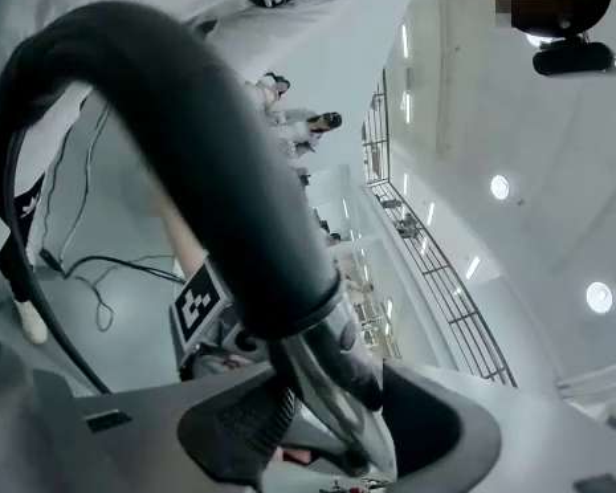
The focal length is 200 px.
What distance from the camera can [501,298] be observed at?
3.182 m

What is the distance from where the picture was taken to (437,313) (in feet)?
10.843

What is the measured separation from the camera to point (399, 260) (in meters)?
4.457

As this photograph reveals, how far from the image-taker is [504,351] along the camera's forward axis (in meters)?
2.501

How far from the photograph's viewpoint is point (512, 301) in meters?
3.029

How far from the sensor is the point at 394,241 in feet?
15.857

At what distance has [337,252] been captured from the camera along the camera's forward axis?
206.35 inches

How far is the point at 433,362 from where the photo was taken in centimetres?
306.0
